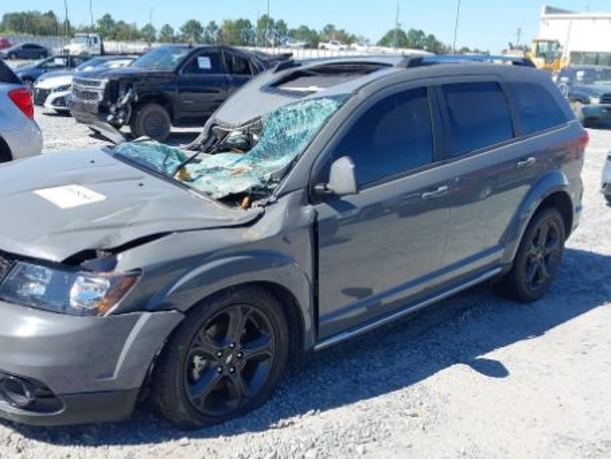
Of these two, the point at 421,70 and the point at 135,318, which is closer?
the point at 135,318

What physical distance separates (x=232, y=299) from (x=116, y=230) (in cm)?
63

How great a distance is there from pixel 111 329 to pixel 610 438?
2.60 meters

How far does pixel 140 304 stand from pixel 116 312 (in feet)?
0.36

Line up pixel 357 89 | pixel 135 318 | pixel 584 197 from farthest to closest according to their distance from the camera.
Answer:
pixel 584 197, pixel 357 89, pixel 135 318

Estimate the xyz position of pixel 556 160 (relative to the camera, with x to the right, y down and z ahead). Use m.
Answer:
(1.92, -0.52, 5.28)

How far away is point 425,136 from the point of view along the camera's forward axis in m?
4.22

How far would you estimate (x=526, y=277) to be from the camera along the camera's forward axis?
5.28 m

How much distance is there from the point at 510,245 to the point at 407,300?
1.22m

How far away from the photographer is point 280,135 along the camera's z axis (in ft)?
13.1

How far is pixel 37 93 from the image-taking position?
16.7 m

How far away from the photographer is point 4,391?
2.83m

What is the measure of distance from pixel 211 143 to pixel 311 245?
1596 millimetres

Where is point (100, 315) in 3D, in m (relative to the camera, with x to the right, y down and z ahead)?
(-0.88, 0.37, 2.78)

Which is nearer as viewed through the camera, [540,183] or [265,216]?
[265,216]

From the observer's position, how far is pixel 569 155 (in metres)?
5.43

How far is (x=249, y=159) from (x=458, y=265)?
1599 millimetres

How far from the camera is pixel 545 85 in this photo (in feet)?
17.9

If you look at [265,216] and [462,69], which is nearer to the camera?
[265,216]

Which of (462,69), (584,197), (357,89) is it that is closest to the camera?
(357,89)

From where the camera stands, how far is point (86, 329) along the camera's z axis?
9.05ft

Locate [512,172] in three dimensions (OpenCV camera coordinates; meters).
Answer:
(1.44, -0.39, 4.80)

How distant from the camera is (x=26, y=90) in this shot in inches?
289
